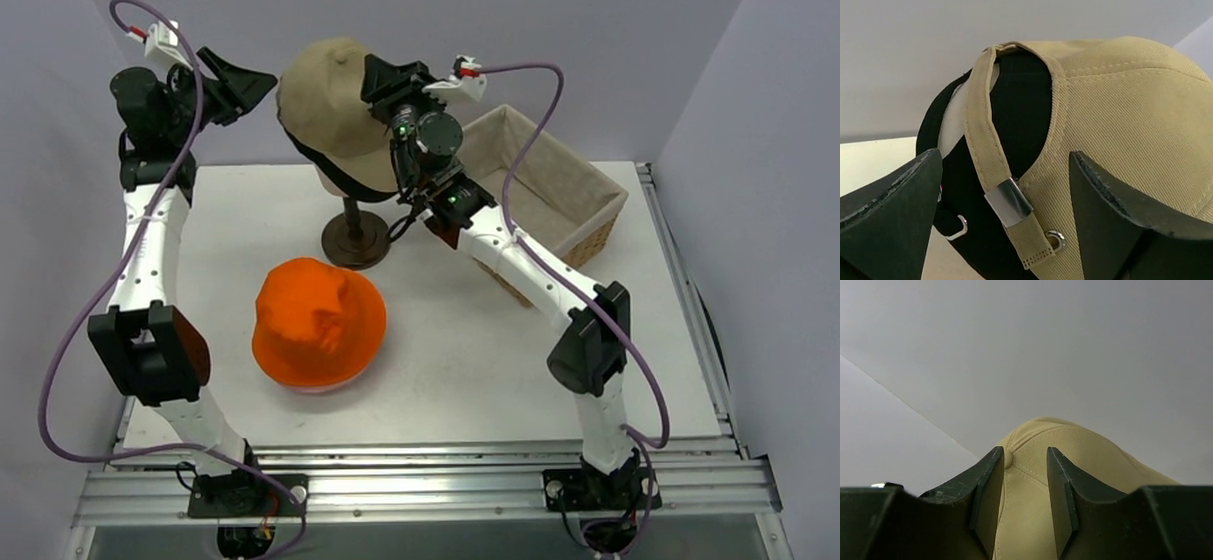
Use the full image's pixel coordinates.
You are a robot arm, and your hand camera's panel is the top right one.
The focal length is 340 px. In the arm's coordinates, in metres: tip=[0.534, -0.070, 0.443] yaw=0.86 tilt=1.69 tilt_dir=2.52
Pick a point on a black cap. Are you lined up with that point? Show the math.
Black cap: at (1020, 98)
Spot straight below the gripper: (984, 176)
Offset right in the picture: about 0.002 m
Offset up in the picture: about 0.032 m
Picture right, in the arm's axes = (cos(yaw), sin(yaw)) = (cos(0.86), sin(0.86)) = (0.652, 0.758)
Picture up, in the arm's axes = (-sin(yaw), cos(yaw)) = (-0.758, 0.652)
Move = offset right * picture right + offset up * picture up = 0.002 * (0.652, 0.758) + 0.032 * (-0.758, 0.652) = (-0.023, 0.022) m
Target = tip + move = (0.534, -0.070) + (-0.023, 0.022) = (0.511, -0.048) m
Distance to move = sqrt((-0.023)^2 + 0.022^2) = 0.032 m
Lined up (within 0.02 m)? 0.032 >= 0.02, so no
